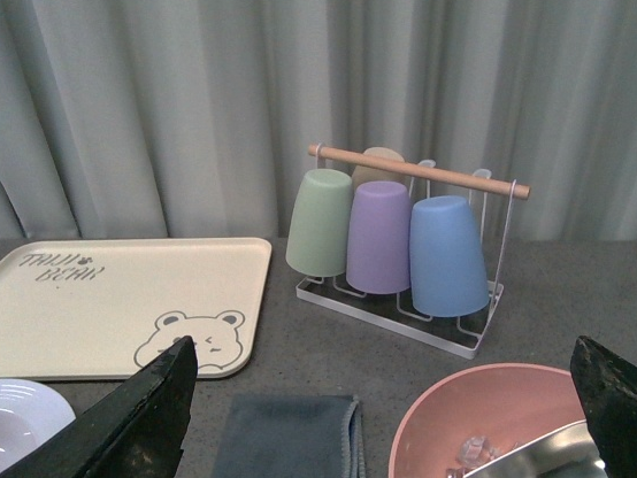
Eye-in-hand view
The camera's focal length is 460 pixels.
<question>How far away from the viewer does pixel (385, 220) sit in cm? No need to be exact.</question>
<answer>Estimated at 46 centimeters.</answer>
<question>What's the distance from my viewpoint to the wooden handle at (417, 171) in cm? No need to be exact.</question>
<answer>51 centimeters, roughly.</answer>
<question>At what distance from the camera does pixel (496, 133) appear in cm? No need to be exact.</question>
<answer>Its depth is about 64 centimeters.</answer>
